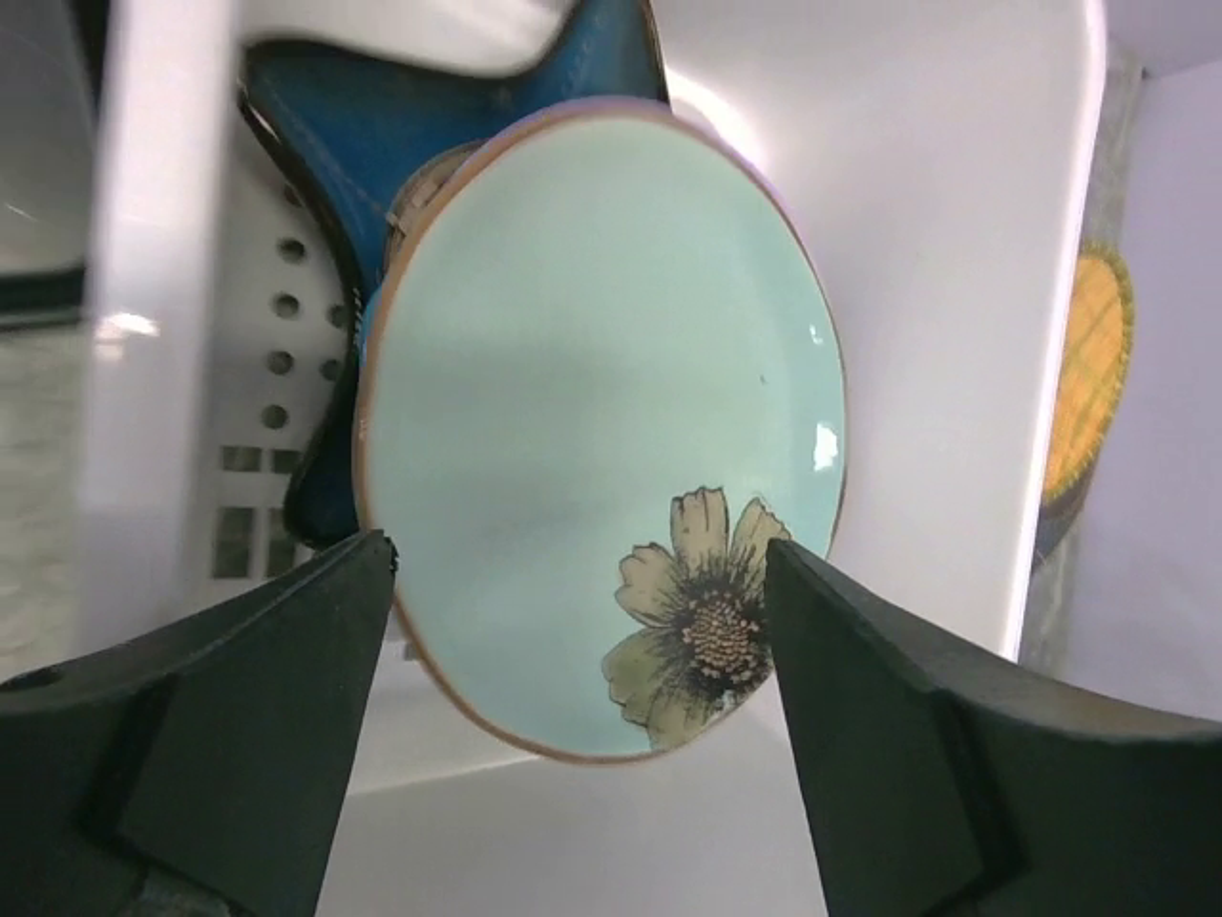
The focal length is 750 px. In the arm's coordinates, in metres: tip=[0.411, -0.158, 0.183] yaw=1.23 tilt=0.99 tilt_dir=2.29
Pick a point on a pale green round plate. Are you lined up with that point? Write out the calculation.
Pale green round plate: at (600, 409)
Where the gripper would land if lowered vertically: (445, 515)
Offset right in the picture: about 0.054 m
Offset up in the picture: about 0.029 m
Picture right, in the arm's axes = (cos(yaw), sin(yaw)) = (cos(1.23), sin(1.23)) = (0.334, 0.942)
Picture up, in the arm's axes = (-sin(yaw), cos(yaw)) = (-0.942, 0.334)
Move = offset right * picture right + offset up * picture up = 0.054 * (0.334, 0.942) + 0.029 * (-0.942, 0.334) = (-0.009, 0.061) m
New position = tip + move = (0.411, -0.158) + (-0.009, 0.061) = (0.402, -0.097) m
Distance to move = sqrt((-0.009)^2 + 0.061^2) = 0.062 m
Lined up (within 0.02 m)? 0.062 >= 0.02, so no
